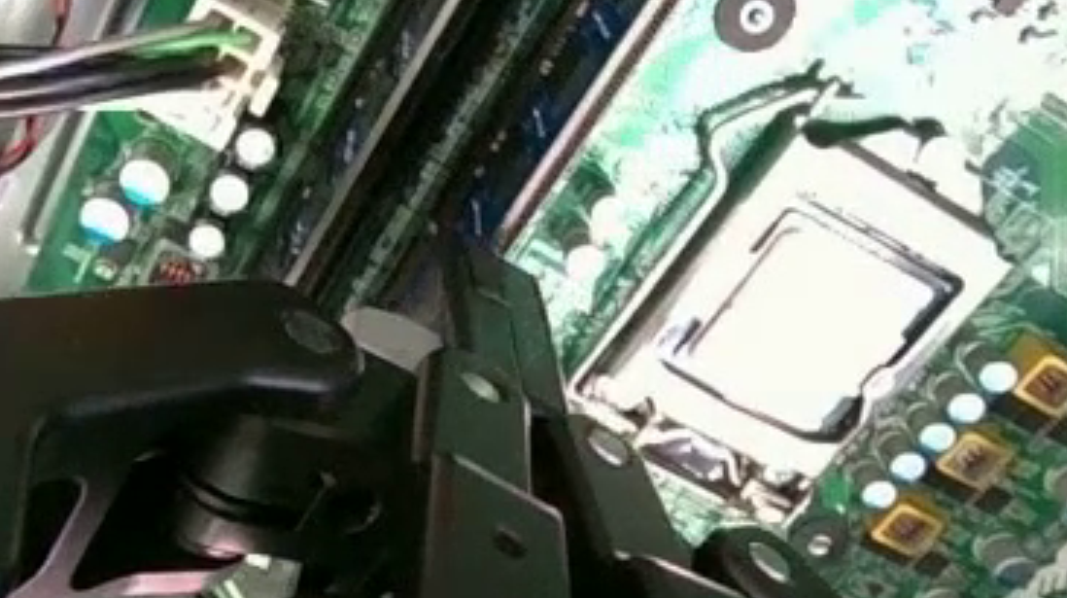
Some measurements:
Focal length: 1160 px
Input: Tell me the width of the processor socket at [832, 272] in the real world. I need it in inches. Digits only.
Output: 2.5
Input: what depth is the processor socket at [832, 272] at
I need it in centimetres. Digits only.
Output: 18.7
